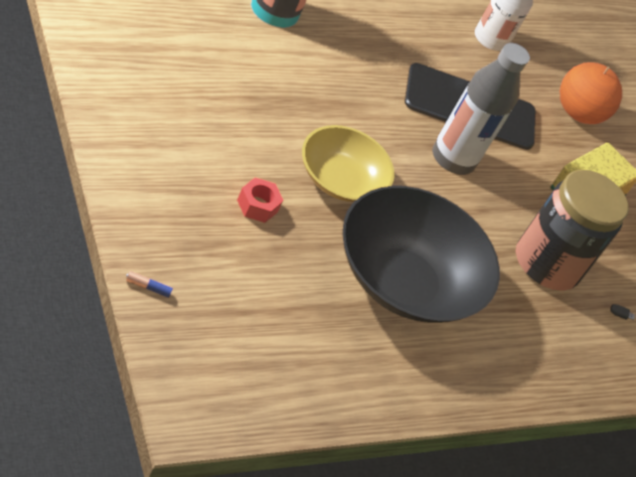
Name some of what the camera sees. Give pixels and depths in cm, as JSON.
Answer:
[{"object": "bowl", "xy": [419, 254], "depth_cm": 147.7}, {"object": "bottle", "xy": [481, 111], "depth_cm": 150.7}]

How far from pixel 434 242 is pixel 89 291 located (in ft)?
2.58

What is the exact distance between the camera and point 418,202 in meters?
1.48

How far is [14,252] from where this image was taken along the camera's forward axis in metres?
2.11

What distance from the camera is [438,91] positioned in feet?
5.39

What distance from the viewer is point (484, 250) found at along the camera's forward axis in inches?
57.48

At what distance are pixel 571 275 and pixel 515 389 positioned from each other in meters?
0.15

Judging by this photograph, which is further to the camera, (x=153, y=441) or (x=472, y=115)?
(x=472, y=115)

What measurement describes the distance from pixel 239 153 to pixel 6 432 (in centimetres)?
65.4

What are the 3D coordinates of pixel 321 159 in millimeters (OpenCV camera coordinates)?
(4, -85, 1517)

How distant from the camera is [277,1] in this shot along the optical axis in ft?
5.27

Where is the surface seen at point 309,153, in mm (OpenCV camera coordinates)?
(-9, -90, 1503)

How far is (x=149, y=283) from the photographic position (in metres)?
1.33

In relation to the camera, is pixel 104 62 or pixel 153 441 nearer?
pixel 153 441

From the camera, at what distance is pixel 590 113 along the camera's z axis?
1.67 metres

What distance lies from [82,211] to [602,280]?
570 mm

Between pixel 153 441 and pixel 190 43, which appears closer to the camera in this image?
pixel 153 441

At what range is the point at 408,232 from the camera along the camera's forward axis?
4.861 ft
